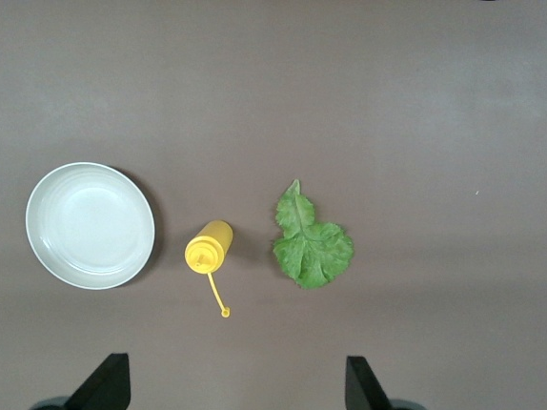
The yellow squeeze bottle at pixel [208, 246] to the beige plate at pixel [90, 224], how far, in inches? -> 10.1 in
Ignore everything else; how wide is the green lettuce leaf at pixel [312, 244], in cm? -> 9.3 cm
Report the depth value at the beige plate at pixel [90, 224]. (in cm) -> 58.0 cm
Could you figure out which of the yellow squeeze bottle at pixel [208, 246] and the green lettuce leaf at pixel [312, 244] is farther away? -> the green lettuce leaf
